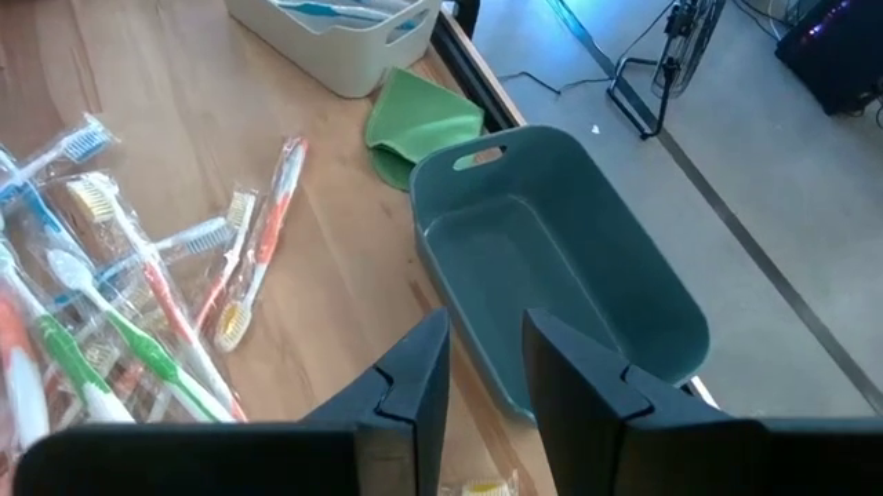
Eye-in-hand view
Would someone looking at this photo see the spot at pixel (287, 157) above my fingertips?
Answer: Yes.
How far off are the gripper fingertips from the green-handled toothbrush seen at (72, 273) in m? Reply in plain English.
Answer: approx 0.278 metres
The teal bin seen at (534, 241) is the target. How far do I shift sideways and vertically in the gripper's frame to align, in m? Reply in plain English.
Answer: Shift 0.061 metres right and 0.073 metres down.
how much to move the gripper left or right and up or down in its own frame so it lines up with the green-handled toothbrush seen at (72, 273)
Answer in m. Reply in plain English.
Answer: You'd move 0.234 metres left and 0.050 metres down.
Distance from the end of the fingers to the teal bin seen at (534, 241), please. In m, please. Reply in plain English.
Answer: approx 0.281 metres
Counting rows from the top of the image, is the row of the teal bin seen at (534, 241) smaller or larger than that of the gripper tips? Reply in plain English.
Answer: The row number is smaller for the teal bin seen at (534, 241).
